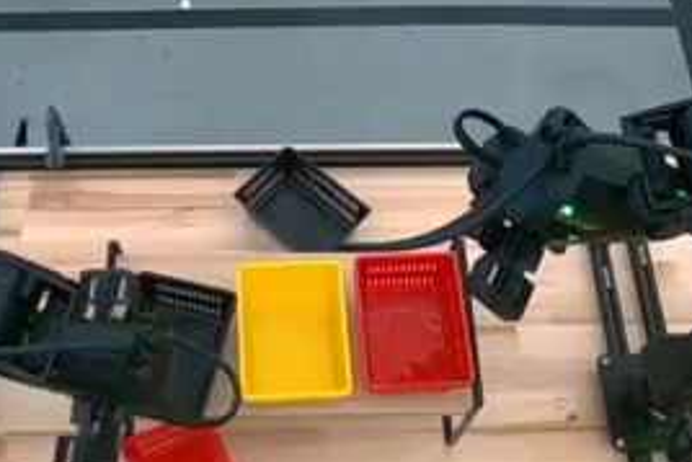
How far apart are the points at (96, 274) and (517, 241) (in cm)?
36.2
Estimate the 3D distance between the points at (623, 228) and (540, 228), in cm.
7.4
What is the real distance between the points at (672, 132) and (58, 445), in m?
0.53
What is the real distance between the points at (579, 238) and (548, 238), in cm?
2.9
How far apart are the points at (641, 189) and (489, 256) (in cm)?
13.5
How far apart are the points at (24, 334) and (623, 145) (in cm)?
43.8
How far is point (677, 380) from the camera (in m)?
0.88
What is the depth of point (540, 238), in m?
0.65
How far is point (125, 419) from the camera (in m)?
0.72
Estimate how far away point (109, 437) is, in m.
0.69
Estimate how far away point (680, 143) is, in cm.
53.8
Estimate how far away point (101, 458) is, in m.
0.68
